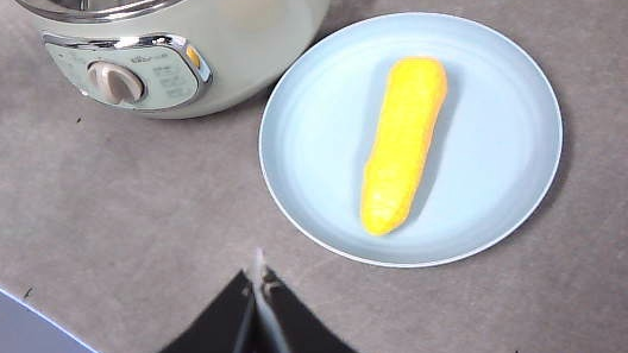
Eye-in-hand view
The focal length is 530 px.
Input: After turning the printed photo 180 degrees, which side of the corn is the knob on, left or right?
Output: Right
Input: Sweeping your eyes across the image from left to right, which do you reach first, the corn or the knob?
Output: The knob
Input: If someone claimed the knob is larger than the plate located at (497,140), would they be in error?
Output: Yes
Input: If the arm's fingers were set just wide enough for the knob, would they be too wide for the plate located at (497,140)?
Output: No
